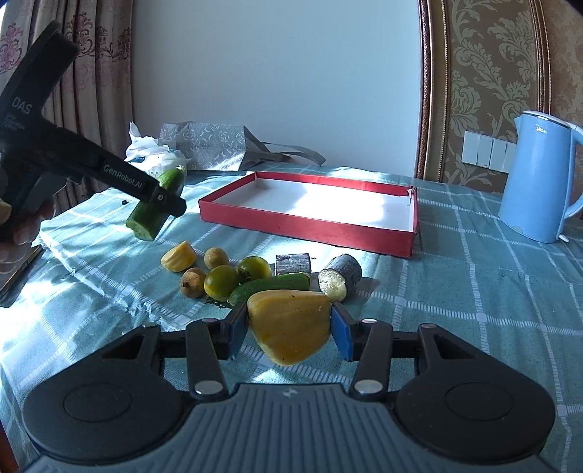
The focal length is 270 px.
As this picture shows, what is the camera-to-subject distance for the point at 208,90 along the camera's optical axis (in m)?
0.910

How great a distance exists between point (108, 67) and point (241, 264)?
4.060 feet

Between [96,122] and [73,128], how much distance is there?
0.111 metres

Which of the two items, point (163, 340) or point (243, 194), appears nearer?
point (163, 340)

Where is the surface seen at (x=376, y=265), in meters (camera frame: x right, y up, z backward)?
(0.102, -0.026, -0.305)

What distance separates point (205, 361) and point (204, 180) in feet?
2.012

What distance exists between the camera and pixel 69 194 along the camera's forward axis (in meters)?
0.847

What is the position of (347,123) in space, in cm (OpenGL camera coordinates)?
(18.1, 36.9, -77.9)

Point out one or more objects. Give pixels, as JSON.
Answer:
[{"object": "blue kettle", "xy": [539, 178]}, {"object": "cucumber", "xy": [270, 287]}]

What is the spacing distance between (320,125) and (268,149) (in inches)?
8.19

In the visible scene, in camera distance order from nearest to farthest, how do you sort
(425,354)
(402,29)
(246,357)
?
(425,354) < (246,357) < (402,29)

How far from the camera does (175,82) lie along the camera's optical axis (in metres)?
0.942

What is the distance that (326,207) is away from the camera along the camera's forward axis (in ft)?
1.456

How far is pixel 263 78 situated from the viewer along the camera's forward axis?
811 millimetres

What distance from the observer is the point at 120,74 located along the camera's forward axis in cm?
93.8

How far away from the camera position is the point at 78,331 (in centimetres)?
20.1

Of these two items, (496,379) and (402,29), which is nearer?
(496,379)

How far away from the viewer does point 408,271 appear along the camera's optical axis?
29.1 cm
